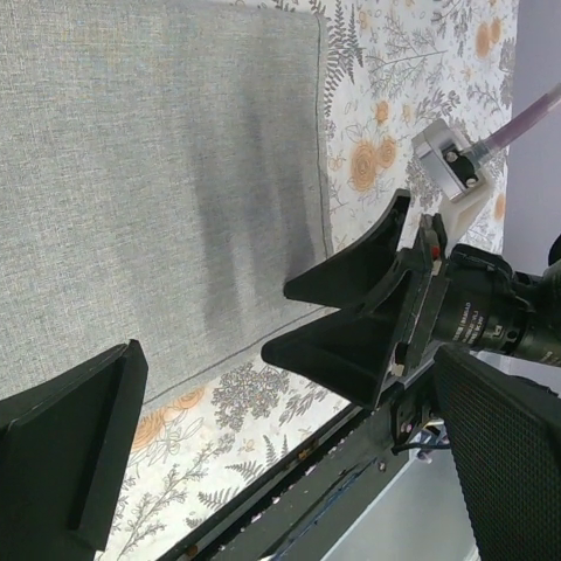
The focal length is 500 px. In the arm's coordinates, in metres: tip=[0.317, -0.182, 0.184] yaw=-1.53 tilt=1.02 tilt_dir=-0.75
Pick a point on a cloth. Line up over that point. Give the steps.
Cloth: pixel (62, 195)
Where the gripper would land: (38, 271)
Gap right in the image ≈ 0.016 m
Gap up in the image ≈ 0.037 m
Image right, in the arm's axes = (cos(yaw), sin(yaw)) = (cos(-1.53), sin(-1.53)) = (0.041, -0.999)
Image up, in the arm's axes = (-sin(yaw), cos(yaw)) = (0.999, 0.041)
Move = gap right * image right + gap up * image up = 0.016 * (0.041, -0.999) + 0.037 * (0.999, 0.041) = (0.038, -0.014) m
New position = tip + move = (0.317, -0.182) + (0.038, -0.014) = (0.355, -0.196) m
Length of the move = sqrt(0.038^2 + (-0.014)^2) = 0.040 m
Lined up before moving (within 0.02 m)? 0.040 >= 0.02, so no
